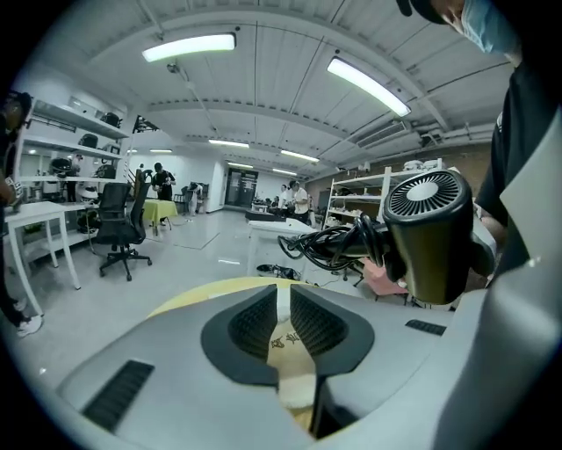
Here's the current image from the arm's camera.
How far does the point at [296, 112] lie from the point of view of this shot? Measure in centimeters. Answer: Roughly 243.2 cm from the viewpoint.
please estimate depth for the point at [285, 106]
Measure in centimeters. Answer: About 227.0 cm.
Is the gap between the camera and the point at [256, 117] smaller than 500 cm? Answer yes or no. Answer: Yes.
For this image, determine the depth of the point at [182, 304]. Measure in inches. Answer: Maybe 9.7 in.
